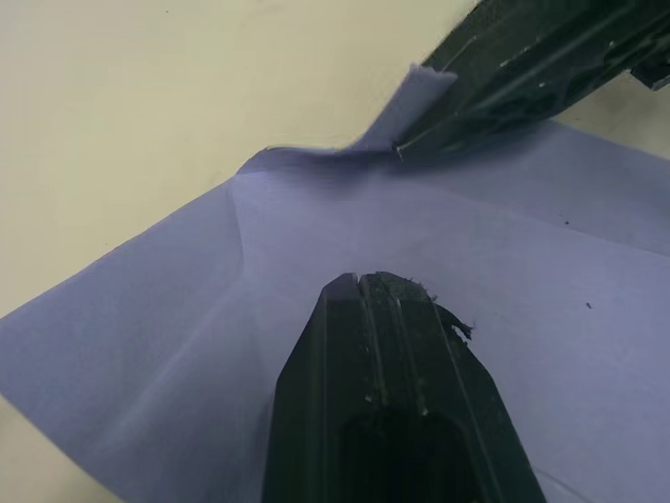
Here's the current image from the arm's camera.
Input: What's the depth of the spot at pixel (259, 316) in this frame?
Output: 3.8 inches
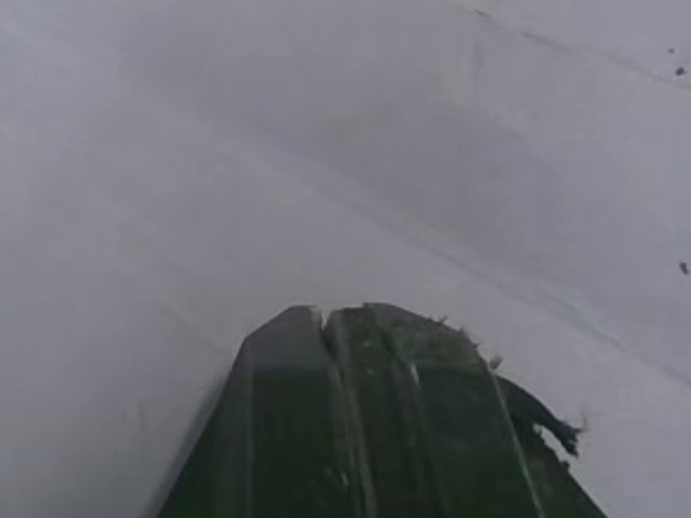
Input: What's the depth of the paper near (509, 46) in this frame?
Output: 4.7 inches
